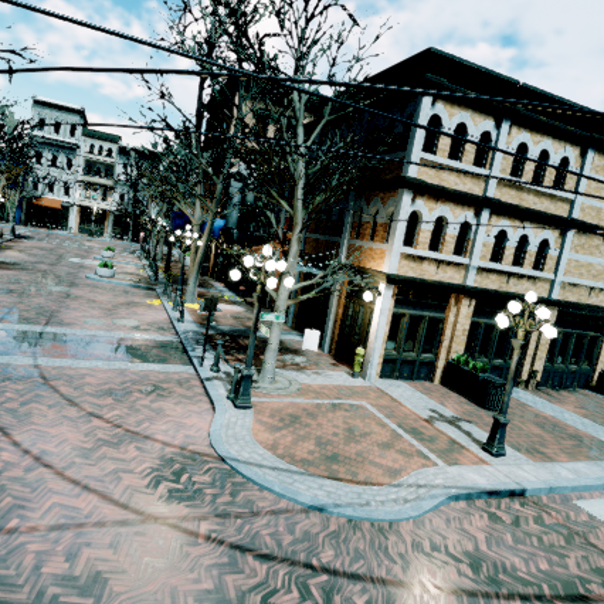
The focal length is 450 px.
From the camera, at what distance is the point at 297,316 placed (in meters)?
20.2

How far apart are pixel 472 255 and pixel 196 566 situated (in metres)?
12.4

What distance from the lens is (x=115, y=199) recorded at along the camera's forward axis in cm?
4953

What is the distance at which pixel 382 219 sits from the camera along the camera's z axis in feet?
47.6

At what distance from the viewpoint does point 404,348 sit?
15.0 metres

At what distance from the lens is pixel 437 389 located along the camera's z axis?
14817mm

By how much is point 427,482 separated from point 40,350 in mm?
10070

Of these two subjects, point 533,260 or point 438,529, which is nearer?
point 438,529

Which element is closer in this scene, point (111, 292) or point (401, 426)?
point (401, 426)

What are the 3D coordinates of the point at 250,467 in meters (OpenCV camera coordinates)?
(-0.92, 2.90, 7.99)

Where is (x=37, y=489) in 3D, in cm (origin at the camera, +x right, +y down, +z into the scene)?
(-378, 268, 635)

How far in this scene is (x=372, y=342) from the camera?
1404cm

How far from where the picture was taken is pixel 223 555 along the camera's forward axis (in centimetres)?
585

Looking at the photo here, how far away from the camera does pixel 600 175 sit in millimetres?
16432

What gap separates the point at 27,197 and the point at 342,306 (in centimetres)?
4888

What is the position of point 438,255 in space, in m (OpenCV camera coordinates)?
(4.25, -1.44, 14.35)

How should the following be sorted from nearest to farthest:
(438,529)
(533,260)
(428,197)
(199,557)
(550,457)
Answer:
(199,557) → (438,529) → (550,457) → (428,197) → (533,260)

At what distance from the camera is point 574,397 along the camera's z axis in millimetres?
17039

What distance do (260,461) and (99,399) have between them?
12.9 feet

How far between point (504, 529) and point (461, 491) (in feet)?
2.90

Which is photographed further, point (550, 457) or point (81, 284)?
point (81, 284)

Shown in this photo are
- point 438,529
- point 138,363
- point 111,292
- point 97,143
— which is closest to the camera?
point 438,529

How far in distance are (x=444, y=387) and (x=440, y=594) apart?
972cm
